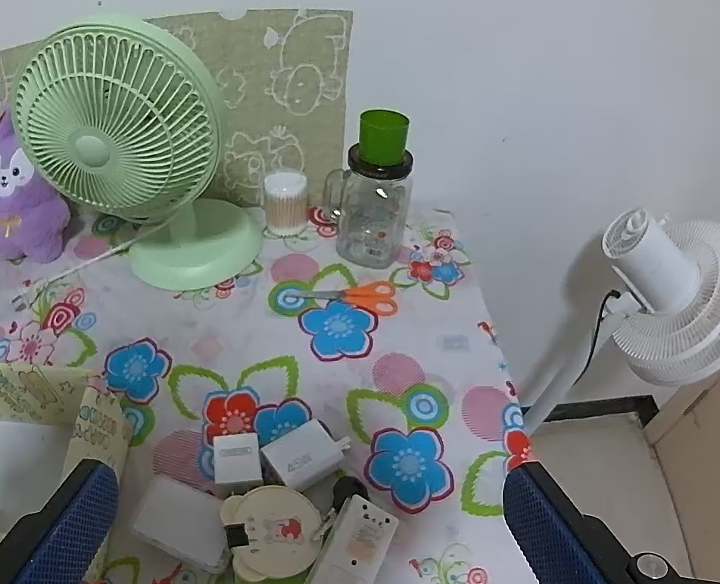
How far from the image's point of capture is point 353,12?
19.20 inches

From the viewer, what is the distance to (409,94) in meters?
0.573

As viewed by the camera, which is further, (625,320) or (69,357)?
(625,320)

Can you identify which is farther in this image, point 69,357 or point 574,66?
point 574,66

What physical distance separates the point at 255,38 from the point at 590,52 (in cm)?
45.2

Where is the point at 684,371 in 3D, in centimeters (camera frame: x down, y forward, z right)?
(10.5, 56.9, 49.2)

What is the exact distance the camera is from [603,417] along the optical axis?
1311 mm

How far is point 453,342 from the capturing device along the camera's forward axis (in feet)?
1.648

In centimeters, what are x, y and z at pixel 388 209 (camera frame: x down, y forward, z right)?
(-9.2, 51.8, 3.3)

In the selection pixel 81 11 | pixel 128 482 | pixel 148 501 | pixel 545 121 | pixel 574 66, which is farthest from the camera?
pixel 545 121

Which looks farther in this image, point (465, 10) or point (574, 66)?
point (574, 66)

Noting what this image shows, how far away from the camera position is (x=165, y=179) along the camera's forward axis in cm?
38.1

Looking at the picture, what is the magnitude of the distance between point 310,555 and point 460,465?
16.1cm

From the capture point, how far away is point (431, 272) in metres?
0.584

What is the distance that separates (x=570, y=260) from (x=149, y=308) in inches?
28.10

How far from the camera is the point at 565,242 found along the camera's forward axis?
78.1 cm

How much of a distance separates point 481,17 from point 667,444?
1305 millimetres

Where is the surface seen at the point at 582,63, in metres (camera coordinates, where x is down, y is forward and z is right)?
(-0.326, 0.551, 0.320)

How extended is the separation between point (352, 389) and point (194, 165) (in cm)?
25.8

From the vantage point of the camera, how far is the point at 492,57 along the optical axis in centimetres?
54.3

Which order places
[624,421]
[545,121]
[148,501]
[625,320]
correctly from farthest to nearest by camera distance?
1. [624,421]
2. [625,320]
3. [545,121]
4. [148,501]

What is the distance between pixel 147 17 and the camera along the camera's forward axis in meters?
0.448

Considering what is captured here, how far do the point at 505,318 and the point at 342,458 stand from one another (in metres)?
0.621
